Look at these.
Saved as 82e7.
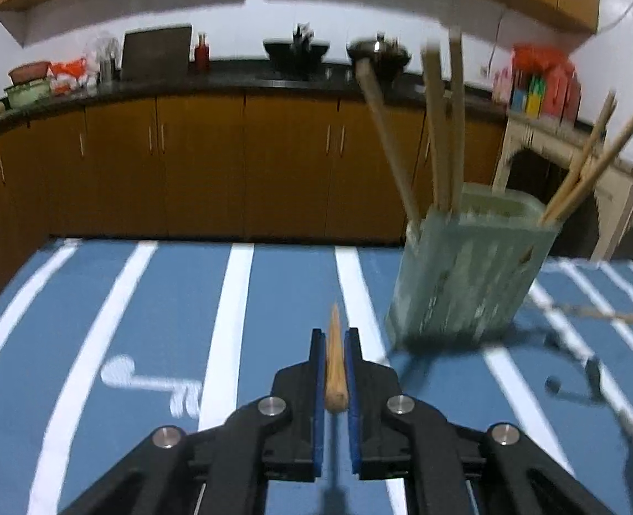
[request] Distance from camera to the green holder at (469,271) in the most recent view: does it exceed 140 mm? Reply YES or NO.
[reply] YES
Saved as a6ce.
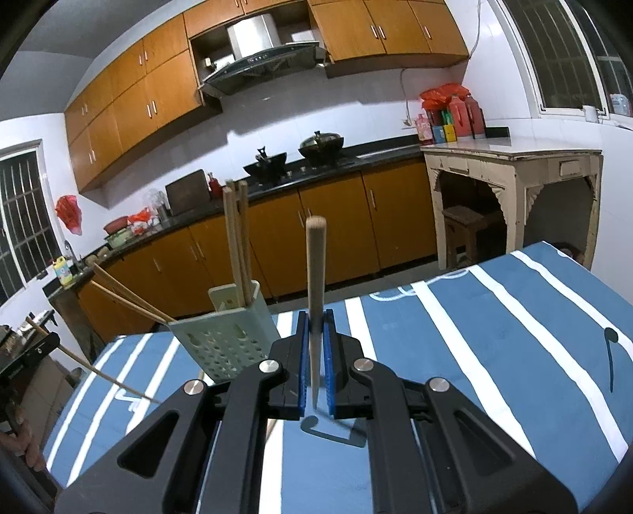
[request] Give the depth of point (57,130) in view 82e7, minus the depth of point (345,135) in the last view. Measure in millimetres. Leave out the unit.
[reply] -580
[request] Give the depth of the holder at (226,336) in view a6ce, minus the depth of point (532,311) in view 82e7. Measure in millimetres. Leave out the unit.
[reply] -94
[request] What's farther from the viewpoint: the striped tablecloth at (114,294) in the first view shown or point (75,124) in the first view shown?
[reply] point (75,124) in the first view shown
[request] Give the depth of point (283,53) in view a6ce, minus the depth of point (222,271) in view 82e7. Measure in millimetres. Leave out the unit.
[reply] 752
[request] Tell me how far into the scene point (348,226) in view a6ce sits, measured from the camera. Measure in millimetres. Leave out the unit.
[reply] 1483
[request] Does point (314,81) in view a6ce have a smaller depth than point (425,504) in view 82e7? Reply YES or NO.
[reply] NO
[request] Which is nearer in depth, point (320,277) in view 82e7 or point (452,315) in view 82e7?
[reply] point (452,315) in view 82e7
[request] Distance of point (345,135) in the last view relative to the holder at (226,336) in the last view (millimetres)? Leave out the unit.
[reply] 1856
